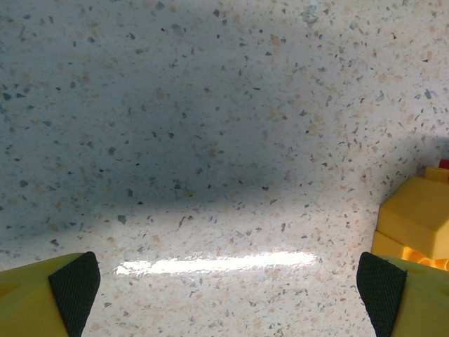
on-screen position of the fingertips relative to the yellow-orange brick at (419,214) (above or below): Below.
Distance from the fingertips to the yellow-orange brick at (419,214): 3.6 inches.
